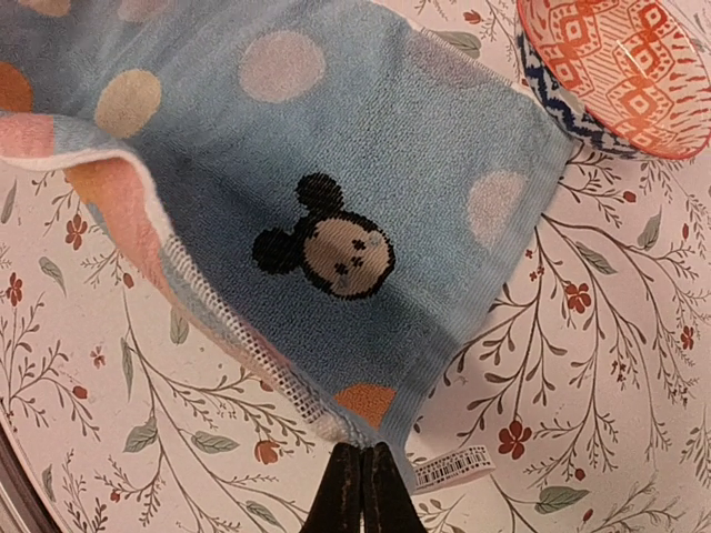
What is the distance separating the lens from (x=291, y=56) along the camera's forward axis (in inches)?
6.95

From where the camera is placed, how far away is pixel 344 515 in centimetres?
6.2

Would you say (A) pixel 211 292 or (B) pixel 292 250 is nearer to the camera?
(A) pixel 211 292

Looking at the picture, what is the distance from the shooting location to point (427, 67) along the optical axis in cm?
17.5

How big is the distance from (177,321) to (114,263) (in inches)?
1.86

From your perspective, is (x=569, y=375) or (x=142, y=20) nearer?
(x=569, y=375)

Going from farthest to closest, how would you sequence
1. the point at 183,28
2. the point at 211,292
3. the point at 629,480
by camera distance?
the point at 183,28 > the point at 629,480 > the point at 211,292

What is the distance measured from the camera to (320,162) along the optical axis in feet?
0.552

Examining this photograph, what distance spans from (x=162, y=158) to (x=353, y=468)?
0.167m

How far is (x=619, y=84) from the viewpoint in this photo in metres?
0.164

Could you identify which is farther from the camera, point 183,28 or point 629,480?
point 183,28

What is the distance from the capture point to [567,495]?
0.151 m

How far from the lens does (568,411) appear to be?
0.515 ft

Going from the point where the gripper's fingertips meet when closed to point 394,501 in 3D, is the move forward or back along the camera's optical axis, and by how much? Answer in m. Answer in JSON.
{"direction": "back", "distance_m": 0.029}

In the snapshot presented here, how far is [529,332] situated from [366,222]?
3.58 inches

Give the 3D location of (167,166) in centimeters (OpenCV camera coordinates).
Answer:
(-9.5, -4.9, 16.9)

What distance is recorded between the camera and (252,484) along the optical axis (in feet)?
0.502

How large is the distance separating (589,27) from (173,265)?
24.5 cm

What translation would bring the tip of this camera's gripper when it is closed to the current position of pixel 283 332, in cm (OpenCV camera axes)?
(-3.3, -2.3, 6.4)

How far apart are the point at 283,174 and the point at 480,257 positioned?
0.317 feet

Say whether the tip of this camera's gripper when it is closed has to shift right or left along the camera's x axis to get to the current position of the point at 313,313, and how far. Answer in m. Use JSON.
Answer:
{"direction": "left", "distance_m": 0.020}

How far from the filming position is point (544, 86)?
0.432ft

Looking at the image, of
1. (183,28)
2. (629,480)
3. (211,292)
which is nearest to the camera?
(211,292)

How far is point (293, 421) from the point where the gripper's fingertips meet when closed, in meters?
0.072

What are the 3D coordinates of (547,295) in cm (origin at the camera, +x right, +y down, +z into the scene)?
(9.0, 1.5, 16.3)

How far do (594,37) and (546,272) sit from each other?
0.471 feet

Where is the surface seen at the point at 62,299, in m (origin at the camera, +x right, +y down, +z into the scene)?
(-0.160, 0.019, 0.163)
